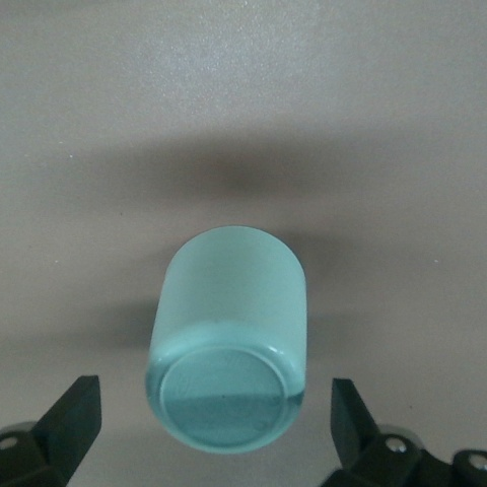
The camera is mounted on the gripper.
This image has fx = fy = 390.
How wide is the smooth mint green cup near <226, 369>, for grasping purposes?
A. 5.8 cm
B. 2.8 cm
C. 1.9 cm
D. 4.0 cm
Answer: A
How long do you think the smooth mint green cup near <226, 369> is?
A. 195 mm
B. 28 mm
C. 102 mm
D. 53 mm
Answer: C
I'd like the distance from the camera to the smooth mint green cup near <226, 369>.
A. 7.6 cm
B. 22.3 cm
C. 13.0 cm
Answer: C
